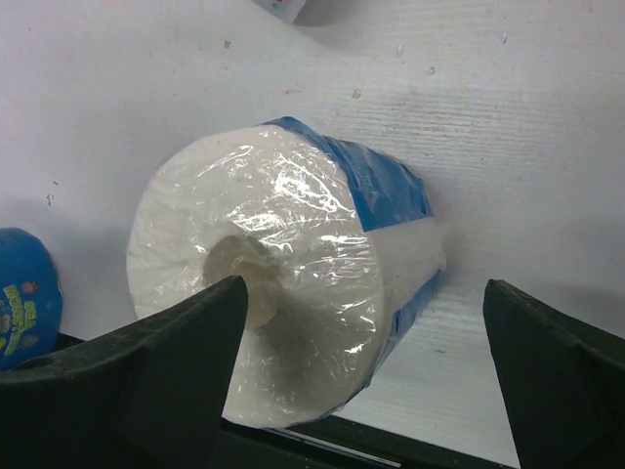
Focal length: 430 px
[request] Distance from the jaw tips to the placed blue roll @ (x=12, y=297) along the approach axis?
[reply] 7.9 cm.
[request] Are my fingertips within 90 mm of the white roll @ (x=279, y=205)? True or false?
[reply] True.
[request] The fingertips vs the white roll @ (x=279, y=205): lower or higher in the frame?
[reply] Lower.
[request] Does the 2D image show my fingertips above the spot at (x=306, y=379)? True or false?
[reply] True.
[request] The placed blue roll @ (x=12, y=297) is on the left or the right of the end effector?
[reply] Left.
